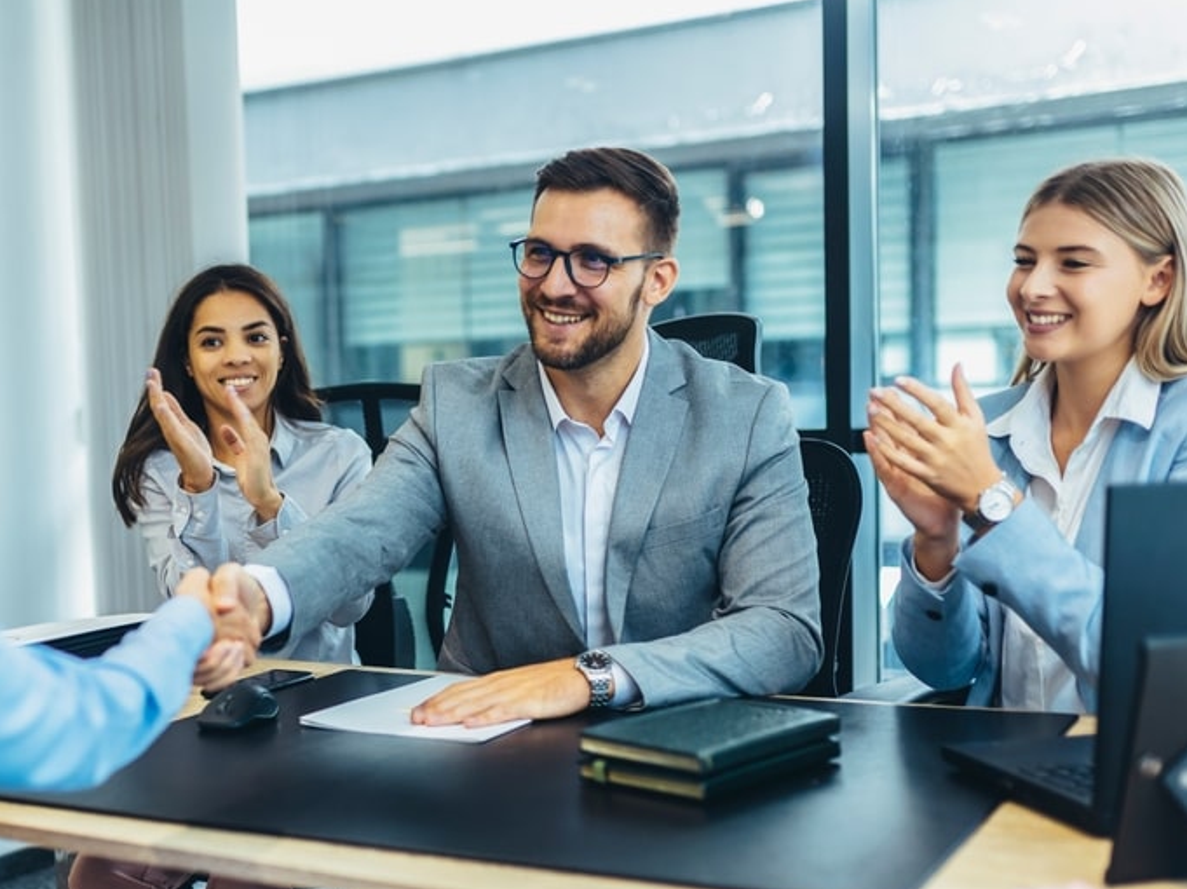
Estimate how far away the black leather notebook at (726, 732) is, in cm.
140.2
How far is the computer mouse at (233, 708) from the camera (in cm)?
174.1
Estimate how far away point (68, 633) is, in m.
2.06
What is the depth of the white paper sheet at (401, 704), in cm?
173.5
